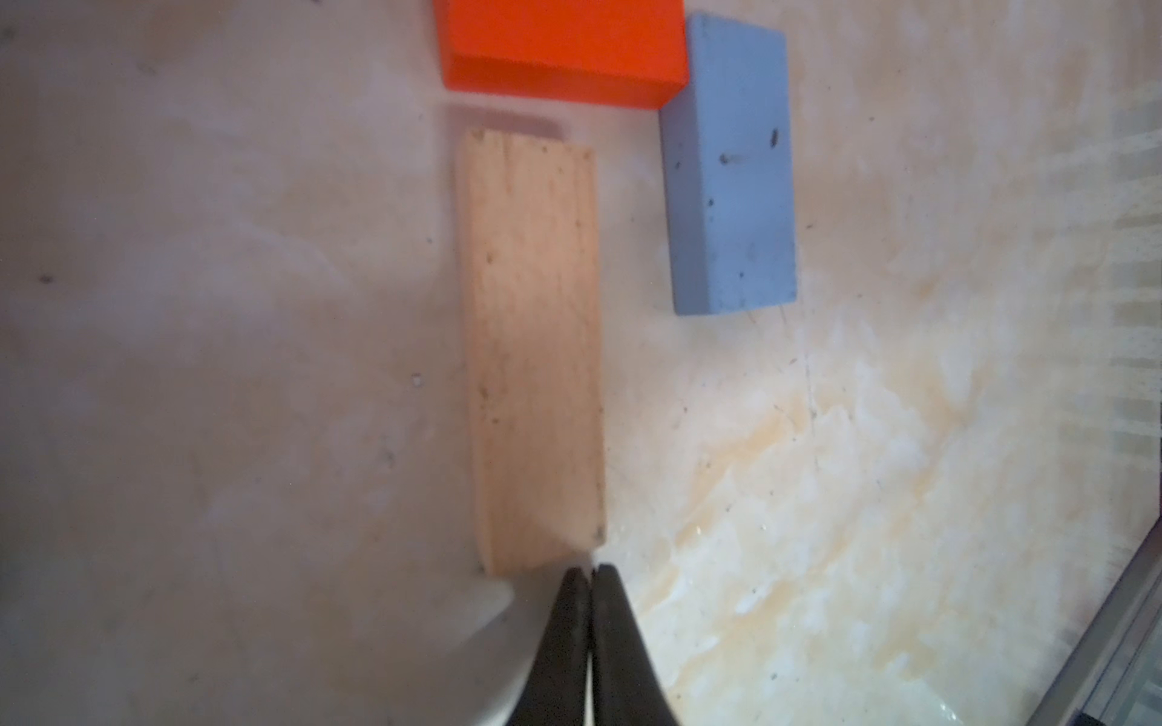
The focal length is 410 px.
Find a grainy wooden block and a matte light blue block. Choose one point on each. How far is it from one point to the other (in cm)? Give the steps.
Grainy wooden block: at (534, 351), depth ≈ 7.6 cm
Matte light blue block: at (730, 170), depth ≈ 9.2 cm
Difference across the image ≈ 5.7 cm
Depth difference = 9.2 − 7.6 = 1.6 cm
Straight-line distance = √(difference across the image² + depth difference²) = √(5.7² + 1.6²) = 5.9 cm
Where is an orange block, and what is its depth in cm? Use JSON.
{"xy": [560, 50], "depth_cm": 7.5}
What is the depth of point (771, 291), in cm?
10.0
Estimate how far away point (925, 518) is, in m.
0.165
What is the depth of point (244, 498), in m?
0.069
